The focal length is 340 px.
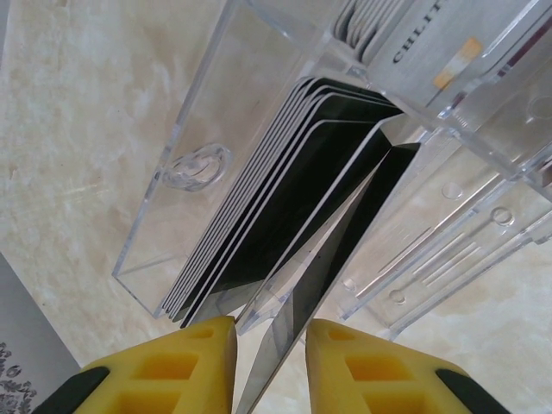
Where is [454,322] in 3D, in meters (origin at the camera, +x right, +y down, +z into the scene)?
(0.088, 0.054, 0.161)

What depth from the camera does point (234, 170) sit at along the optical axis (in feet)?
0.667

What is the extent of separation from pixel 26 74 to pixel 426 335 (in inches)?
14.18

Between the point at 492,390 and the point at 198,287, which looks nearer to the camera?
the point at 198,287

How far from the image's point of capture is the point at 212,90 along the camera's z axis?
19.5 centimetres

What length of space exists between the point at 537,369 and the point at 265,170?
0.529ft

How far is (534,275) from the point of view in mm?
139

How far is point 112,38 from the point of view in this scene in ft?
0.734

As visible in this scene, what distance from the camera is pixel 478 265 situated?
0.487 feet

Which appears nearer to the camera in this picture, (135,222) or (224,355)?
(224,355)

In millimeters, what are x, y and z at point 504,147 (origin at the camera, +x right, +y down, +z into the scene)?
(91, -24, 131)

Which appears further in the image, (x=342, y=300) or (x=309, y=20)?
(x=342, y=300)

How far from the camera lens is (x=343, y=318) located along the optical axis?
0.632 feet

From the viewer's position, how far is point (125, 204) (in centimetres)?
26.7

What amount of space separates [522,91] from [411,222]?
66mm

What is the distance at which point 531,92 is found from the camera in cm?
12.1

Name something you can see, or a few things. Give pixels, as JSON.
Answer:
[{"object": "dark card", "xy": [349, 228]}]

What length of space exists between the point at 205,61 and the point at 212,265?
142mm
